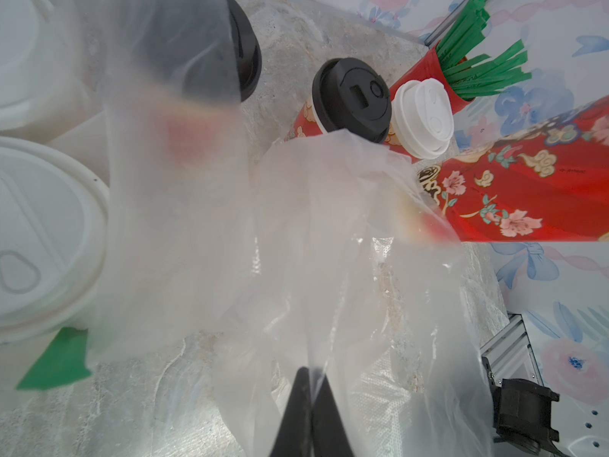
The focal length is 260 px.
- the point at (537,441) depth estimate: 13.6 inches
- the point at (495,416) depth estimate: 16.3 inches
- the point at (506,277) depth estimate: 25.5 inches
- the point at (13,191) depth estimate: 4.6 inches
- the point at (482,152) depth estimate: 8.6 inches
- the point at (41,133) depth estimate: 5.6 inches
